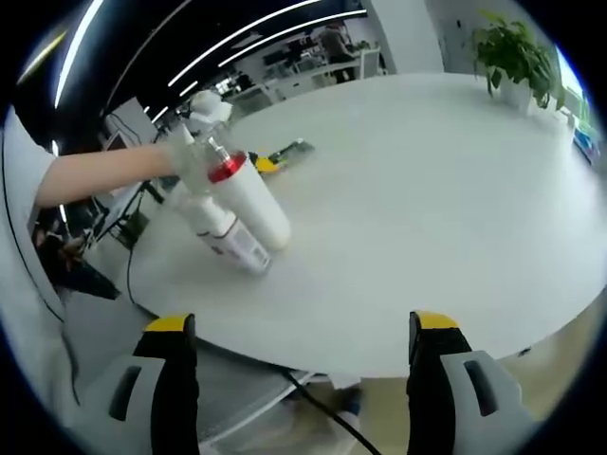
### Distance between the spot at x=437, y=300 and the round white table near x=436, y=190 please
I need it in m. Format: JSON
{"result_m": 0.148}

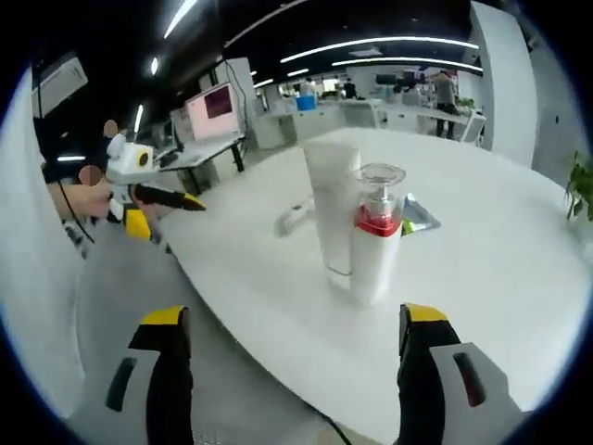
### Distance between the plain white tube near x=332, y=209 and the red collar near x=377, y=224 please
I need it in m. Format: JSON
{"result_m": 0.050}

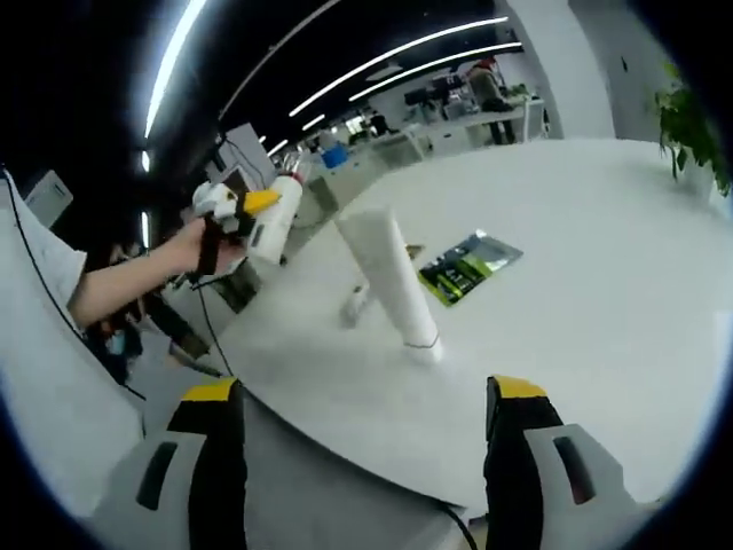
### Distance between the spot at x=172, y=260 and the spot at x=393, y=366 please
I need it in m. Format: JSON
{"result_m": 0.363}

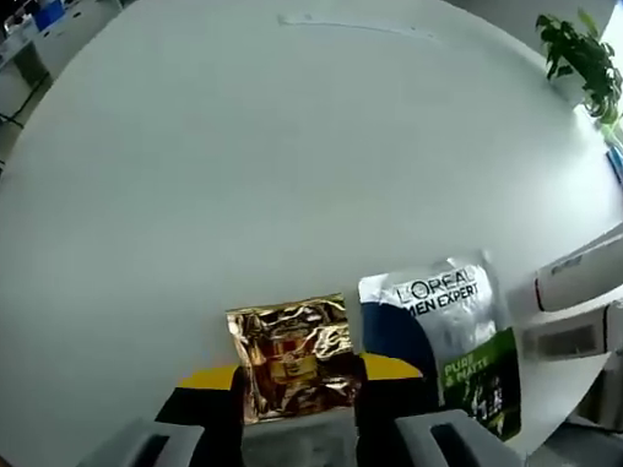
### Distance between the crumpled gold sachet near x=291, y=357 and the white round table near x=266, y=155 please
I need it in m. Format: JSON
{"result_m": 0.136}

